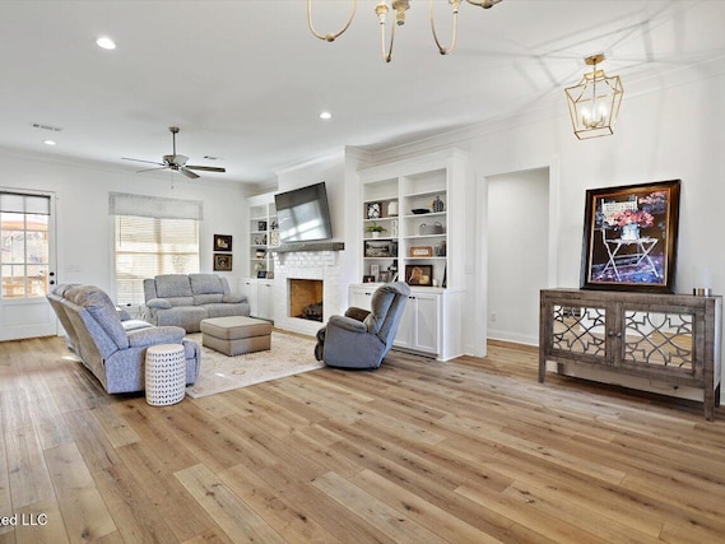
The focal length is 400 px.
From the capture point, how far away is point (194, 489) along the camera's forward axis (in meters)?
2.13

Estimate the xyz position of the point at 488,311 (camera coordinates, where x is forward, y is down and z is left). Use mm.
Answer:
(6451, 629, -2004)

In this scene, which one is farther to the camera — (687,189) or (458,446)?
(687,189)

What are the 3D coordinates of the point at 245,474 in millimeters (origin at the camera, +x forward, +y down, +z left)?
(2302, 1185, 688)

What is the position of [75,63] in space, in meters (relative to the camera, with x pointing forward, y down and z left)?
(3.28, -1.78, 2.44)

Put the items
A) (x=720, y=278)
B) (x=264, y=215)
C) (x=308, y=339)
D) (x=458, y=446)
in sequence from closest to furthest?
(x=458, y=446)
(x=720, y=278)
(x=308, y=339)
(x=264, y=215)

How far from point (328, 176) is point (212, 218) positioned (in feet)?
10.5

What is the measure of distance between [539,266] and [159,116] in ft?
17.8

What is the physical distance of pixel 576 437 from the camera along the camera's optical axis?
289 centimetres

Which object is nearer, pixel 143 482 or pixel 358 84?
pixel 143 482

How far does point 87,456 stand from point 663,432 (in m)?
3.99

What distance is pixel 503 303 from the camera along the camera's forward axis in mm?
6295

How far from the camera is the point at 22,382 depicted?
3.92 metres

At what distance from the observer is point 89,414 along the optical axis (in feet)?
10.3

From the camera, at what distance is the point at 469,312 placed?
5.30 meters

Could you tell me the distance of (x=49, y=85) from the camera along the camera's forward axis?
3698 millimetres

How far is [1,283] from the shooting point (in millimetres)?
5840

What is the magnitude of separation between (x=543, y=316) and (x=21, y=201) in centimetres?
757

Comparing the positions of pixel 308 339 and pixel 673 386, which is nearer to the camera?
pixel 673 386

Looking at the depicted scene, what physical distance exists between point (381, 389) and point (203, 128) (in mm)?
3895

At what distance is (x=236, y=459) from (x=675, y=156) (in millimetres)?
4472

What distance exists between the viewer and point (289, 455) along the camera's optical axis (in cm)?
254

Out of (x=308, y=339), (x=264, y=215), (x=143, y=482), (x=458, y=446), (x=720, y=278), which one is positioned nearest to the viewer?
(x=143, y=482)
